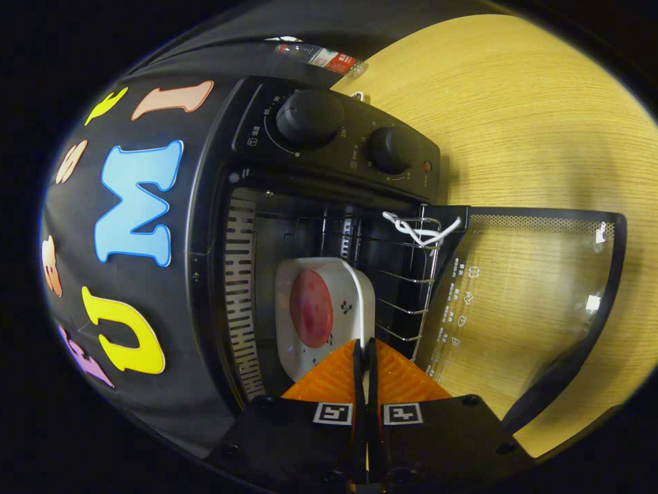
Between the spot at <350, 124> and the spot at <196, 312>, the one that comes first in depth is the spot at <196, 312>.
Between the spot at <335, 142> and the spot at <308, 105>, the one more in the foreground is the spot at <308, 105>.
The distance from the camera to the spot at <548, 309> is ninety-three millimetres.
Relative to the camera, the spot at <549, 248> sits at a depth of ninety-nine millimetres.
From the look of it, the spot at <325, 398> is seventy-six millimetres from the camera.
